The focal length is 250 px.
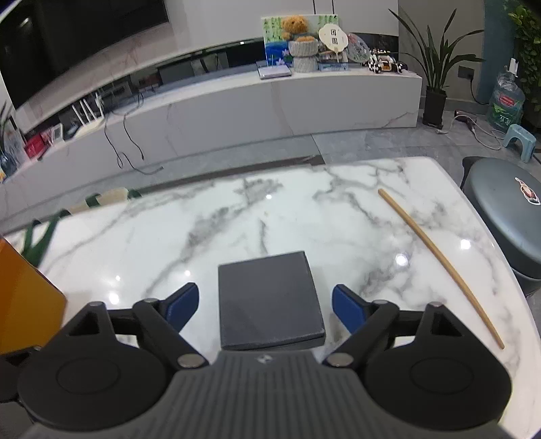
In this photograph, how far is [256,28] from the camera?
98.8cm

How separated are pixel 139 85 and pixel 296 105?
91.2cm

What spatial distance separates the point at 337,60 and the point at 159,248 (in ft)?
4.01

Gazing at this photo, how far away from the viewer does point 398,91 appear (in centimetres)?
101.9

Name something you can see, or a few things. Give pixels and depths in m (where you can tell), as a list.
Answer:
- long white shelf (270, 101): 1.062 m
- teddy bear (296, 26): 0.907 m
- tall green plant (436, 68): 0.952 m
- small blue stool (519, 136)
- water bottle (507, 104)
- floor (388, 142): 1.089 m

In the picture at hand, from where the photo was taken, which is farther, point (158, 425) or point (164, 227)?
point (164, 227)

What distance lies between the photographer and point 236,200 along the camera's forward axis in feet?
1.01

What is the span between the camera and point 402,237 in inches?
9.26

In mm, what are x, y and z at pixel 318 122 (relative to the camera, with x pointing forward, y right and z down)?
(1157, 258, -515)

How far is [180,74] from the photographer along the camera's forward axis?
1.18 meters

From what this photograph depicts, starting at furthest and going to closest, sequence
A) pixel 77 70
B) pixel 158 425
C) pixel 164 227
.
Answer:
pixel 77 70
pixel 164 227
pixel 158 425

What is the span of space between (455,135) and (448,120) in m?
0.18

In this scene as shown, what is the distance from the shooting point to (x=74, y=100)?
108.6 cm

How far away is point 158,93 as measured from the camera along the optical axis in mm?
1203

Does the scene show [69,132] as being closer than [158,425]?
No

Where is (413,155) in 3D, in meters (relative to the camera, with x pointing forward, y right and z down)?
(1.003, 0.683, -0.334)

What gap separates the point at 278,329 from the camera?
0.16 m

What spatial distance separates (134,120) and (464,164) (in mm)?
1289
